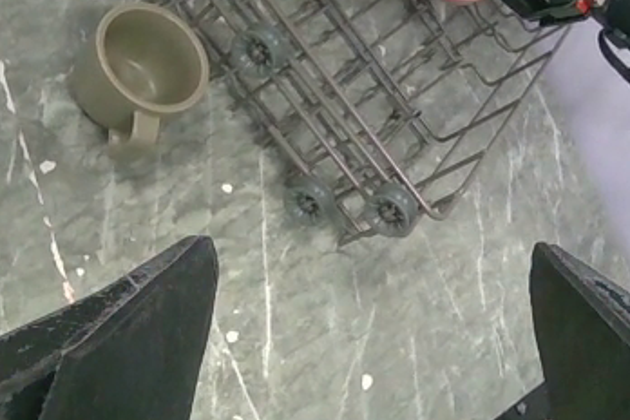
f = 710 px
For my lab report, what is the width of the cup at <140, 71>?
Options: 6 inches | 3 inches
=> 3 inches
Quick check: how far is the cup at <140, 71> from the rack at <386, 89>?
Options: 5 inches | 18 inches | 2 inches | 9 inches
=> 9 inches
